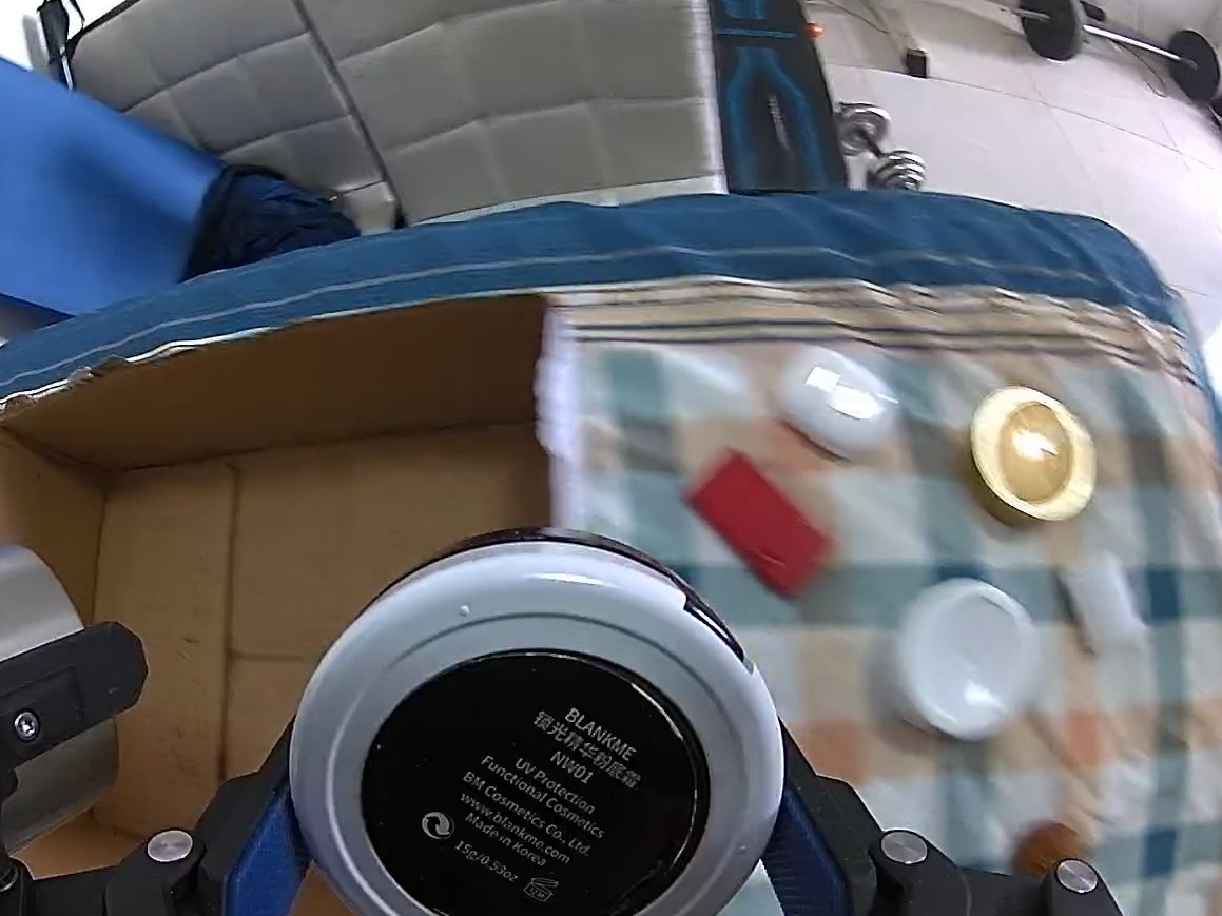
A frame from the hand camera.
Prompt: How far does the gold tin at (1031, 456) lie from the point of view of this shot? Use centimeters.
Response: about 24.1 cm

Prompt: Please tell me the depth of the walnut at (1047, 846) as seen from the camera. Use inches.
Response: about 8.0 in

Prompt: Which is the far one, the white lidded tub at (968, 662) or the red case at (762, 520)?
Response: the red case

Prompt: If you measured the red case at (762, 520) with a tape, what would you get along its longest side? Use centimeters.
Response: about 6.9 cm

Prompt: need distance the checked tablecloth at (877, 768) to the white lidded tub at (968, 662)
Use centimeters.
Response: about 6.3 cm

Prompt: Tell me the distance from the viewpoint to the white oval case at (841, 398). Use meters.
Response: about 0.268 m

